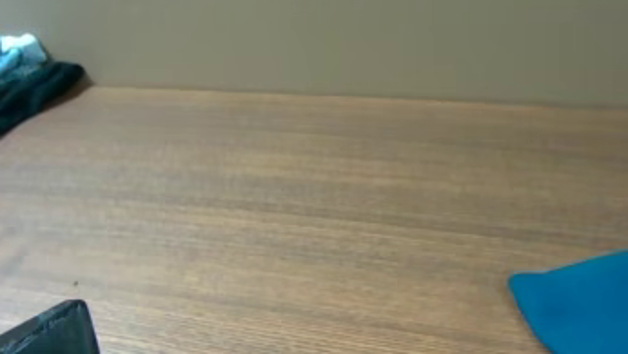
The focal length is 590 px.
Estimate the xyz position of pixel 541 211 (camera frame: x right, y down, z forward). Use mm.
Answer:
(174, 27, 434)

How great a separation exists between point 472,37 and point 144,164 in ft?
1.12

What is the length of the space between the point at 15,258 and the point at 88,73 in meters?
0.36

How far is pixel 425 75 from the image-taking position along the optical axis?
0.62 meters

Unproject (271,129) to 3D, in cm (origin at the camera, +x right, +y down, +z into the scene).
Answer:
(-4.1, -4.9, 60.7)

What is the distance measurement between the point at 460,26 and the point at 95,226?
1.237 ft

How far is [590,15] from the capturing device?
52.0 cm

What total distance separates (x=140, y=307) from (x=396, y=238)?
0.18 m

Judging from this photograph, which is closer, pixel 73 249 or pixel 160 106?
pixel 73 249

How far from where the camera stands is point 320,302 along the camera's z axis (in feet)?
1.26

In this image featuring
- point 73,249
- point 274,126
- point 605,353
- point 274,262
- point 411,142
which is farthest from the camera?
point 274,126

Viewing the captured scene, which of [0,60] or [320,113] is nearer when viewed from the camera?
[320,113]

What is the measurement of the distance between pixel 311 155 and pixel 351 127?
6.3 cm

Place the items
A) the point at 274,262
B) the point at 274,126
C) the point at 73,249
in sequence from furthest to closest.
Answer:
the point at 274,126, the point at 73,249, the point at 274,262

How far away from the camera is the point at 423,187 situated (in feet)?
1.58

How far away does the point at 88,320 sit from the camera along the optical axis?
101mm

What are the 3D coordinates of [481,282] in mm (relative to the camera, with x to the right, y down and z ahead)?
(109, 68, 378)

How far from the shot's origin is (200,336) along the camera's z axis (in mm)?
374

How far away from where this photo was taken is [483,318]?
0.35 meters

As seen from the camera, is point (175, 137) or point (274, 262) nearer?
point (274, 262)

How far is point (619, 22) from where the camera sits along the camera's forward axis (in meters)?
0.52

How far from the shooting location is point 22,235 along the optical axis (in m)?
0.50

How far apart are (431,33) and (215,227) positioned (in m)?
0.29
